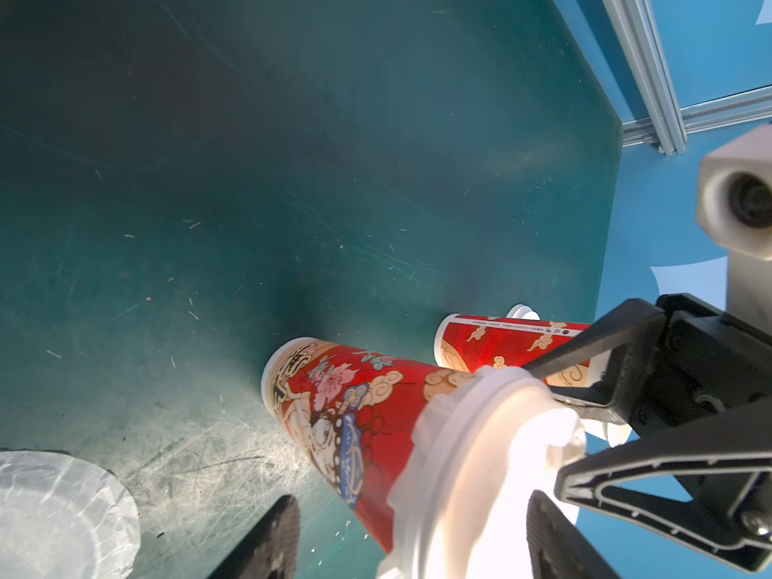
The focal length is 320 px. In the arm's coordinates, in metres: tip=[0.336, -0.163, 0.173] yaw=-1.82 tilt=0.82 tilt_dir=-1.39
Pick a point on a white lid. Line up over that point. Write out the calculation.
White lid: at (482, 450)
Going straight down, the gripper lands at: (413, 496)
Error right in the image ≈ 0.019 m
Error up in the image ≈ 0.010 m
Image right, in the arm's axes = (cos(yaw), sin(yaw)) = (cos(-1.82), sin(-1.82)) = (-0.247, -0.969)
Image up, in the arm's axes = (-sin(yaw), cos(yaw)) = (0.969, -0.247)
Move = error right * image right + error up * image up = 0.019 * (-0.247, -0.969) + 0.010 * (0.969, -0.247) = (0.005, -0.021) m
Goal = tip + move = (0.336, -0.163) + (0.005, -0.021) = (0.341, -0.184) m
Distance to move = sqrt(0.005^2 + (-0.021)^2) = 0.022 m
Lined up before moving (within 0.02 m)? 0.022 >= 0.02, so no
